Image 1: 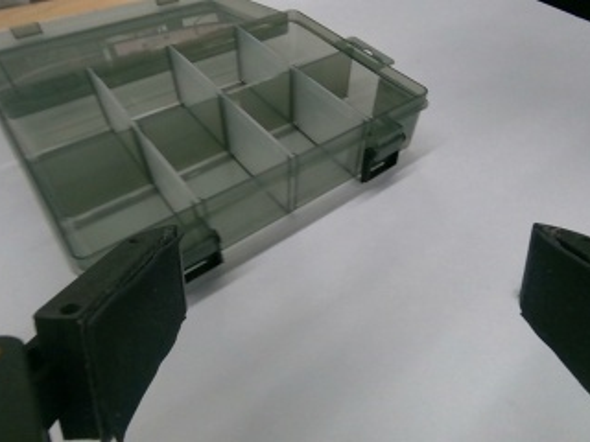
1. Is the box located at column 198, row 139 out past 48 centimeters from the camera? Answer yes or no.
No
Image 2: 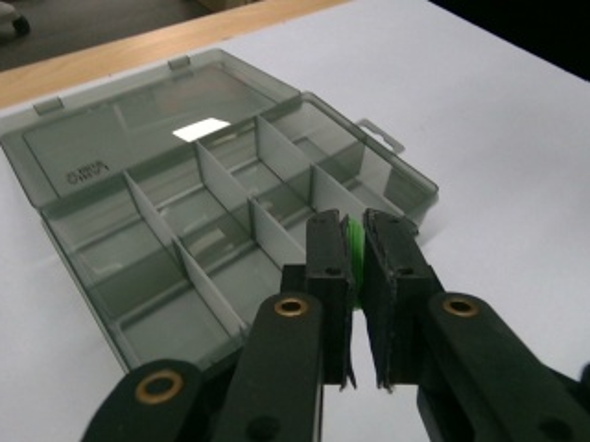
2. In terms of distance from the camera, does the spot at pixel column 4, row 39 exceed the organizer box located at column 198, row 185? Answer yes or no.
Yes
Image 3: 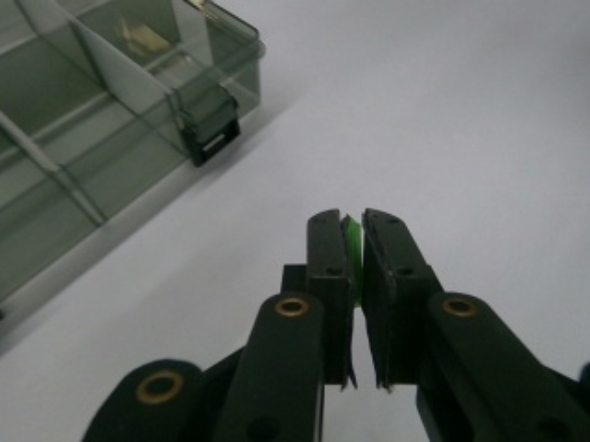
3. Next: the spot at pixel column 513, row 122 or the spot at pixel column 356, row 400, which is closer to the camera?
The spot at pixel column 356, row 400
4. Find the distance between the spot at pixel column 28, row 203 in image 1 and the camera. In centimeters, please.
About 21.8 centimeters
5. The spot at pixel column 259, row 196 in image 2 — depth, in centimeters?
About 23.7 centimeters
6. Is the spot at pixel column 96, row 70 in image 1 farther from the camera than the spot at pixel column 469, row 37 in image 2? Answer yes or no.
No
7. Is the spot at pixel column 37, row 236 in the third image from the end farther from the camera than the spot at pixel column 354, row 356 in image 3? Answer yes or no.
Yes
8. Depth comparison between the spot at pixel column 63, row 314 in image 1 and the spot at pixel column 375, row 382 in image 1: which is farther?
The spot at pixel column 375, row 382 in image 1
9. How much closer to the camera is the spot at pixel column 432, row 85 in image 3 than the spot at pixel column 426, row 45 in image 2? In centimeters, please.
22.0 centimeters
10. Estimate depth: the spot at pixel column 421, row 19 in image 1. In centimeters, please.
About 37.6 centimeters
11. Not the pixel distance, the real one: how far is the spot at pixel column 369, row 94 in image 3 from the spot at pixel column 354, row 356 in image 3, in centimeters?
About 13.7 centimeters
